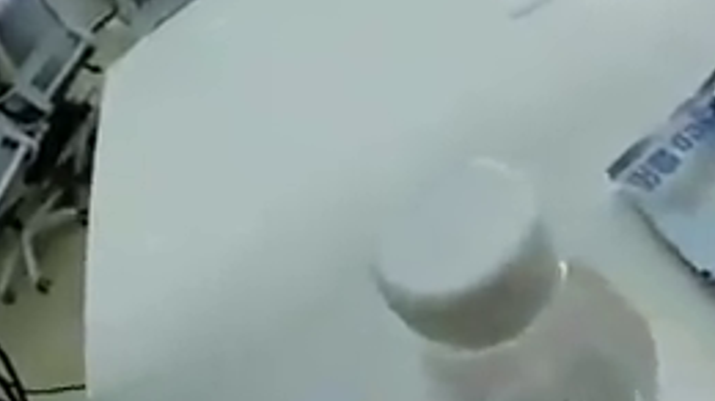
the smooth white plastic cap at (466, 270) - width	0.03 m
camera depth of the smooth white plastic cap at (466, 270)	0.09 m
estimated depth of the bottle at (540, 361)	0.11 m
